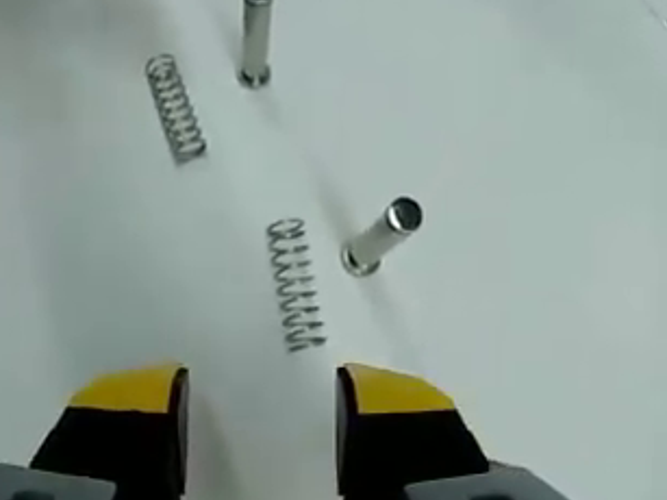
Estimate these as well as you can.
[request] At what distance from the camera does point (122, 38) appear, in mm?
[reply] 200 mm
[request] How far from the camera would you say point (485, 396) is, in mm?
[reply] 189 mm
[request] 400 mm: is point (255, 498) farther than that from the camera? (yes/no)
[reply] no
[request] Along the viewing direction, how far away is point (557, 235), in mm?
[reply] 217 mm
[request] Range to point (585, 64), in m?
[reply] 0.259 m
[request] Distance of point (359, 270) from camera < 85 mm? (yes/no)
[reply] no
